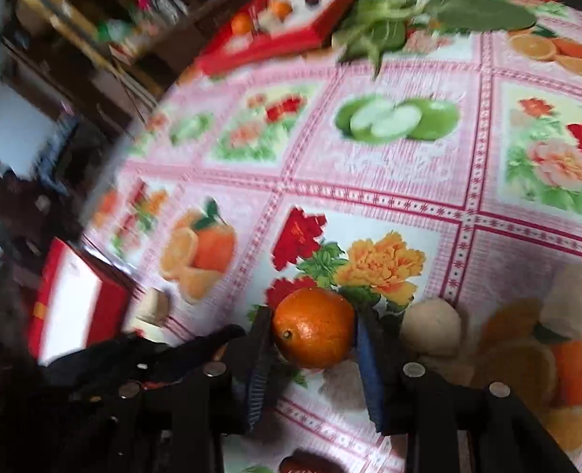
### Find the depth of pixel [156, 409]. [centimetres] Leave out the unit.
6

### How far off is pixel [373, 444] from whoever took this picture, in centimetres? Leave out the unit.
10

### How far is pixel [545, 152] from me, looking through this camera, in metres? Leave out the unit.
0.11

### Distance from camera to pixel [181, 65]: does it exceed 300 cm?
No

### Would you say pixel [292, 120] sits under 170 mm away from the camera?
No

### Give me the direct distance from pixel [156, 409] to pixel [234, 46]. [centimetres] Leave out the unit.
43

